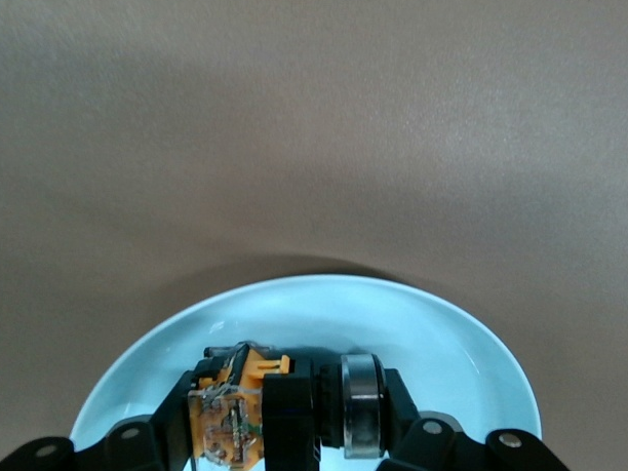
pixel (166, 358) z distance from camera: 0.15 metres
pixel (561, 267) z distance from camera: 0.16 metres
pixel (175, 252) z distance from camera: 0.14 metres
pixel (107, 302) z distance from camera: 0.14 metres
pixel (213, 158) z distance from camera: 0.13 metres
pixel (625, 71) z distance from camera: 0.14 metres
